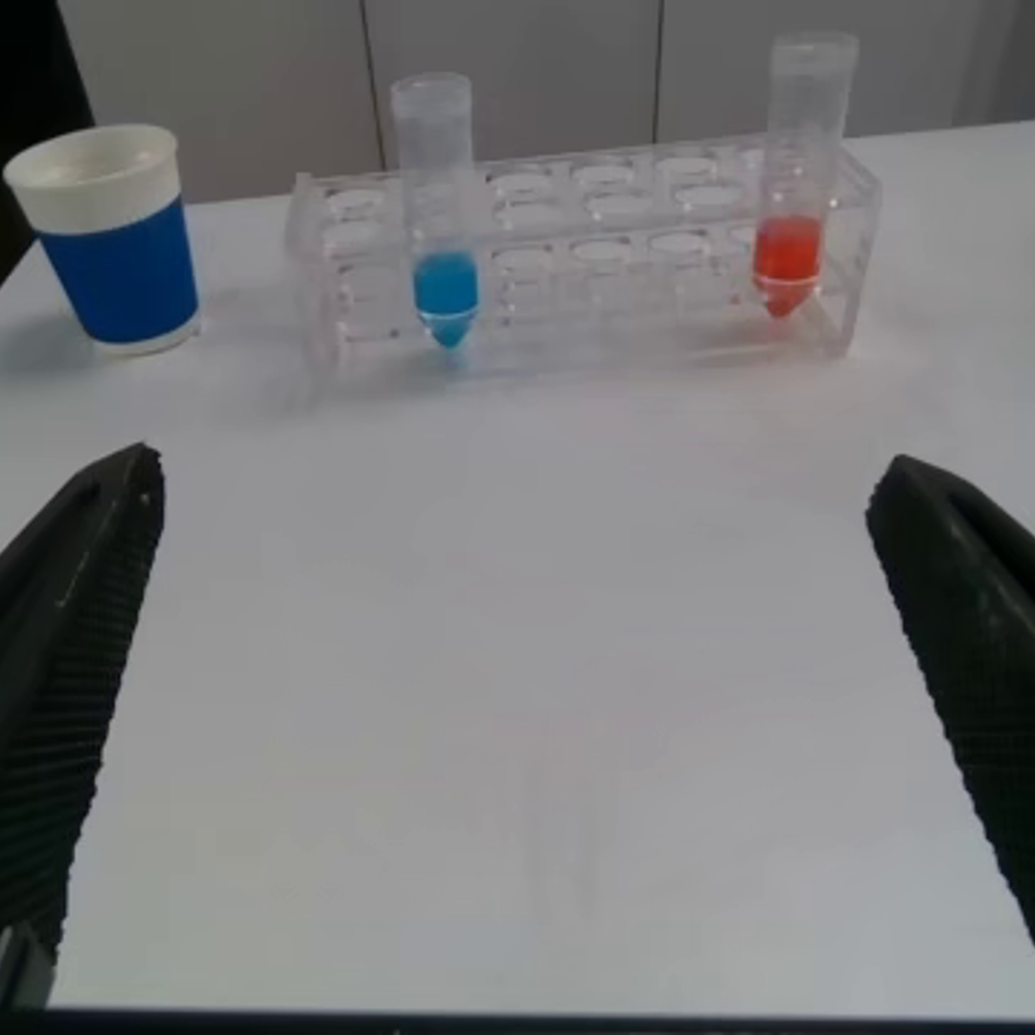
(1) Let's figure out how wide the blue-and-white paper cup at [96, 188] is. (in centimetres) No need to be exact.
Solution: Approx. 6 centimetres.
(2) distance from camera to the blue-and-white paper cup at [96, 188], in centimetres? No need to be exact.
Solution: Approx. 40 centimetres.
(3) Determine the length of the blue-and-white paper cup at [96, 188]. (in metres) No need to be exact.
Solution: Approx. 0.11 metres.
